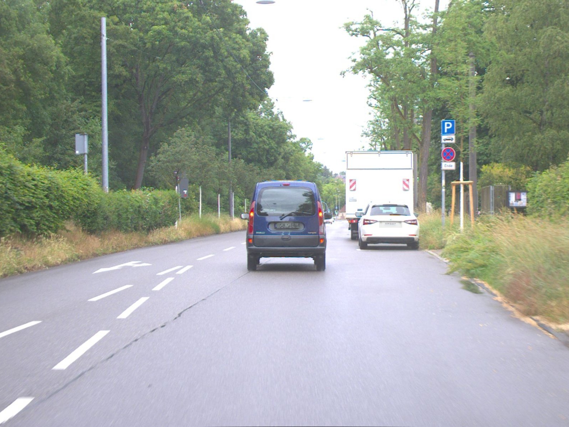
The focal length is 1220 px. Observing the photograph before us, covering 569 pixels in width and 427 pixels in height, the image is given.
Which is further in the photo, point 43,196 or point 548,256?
point 43,196

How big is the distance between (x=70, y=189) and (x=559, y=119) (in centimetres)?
3435

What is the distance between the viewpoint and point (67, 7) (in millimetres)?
71978

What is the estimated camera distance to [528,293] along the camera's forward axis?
1581 cm

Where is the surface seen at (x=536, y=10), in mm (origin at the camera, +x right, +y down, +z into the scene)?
(12028, -9652, 58102)

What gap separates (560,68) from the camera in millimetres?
58553

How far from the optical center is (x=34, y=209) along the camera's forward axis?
28.1m

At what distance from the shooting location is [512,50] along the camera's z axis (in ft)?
197

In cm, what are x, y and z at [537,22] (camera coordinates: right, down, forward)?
(1289, -964, 6191)

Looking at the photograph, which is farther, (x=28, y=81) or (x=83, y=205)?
(x=28, y=81)

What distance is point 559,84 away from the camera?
194 ft

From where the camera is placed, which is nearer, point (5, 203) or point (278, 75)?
point (5, 203)

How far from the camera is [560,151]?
190ft

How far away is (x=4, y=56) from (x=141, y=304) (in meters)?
31.7

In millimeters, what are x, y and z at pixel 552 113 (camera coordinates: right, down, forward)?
(15416, -5726, 69860)

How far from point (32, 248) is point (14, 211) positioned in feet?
4.83

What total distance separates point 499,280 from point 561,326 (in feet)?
21.2

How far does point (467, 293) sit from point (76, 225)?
15.4 m

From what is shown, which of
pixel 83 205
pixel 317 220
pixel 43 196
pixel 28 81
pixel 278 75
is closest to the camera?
pixel 317 220

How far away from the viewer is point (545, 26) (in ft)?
203

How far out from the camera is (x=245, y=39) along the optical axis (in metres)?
75.9

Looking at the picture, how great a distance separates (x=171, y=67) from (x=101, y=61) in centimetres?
583

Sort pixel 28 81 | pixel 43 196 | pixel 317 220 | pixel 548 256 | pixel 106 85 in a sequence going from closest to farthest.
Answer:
pixel 548 256 < pixel 317 220 < pixel 43 196 < pixel 28 81 < pixel 106 85
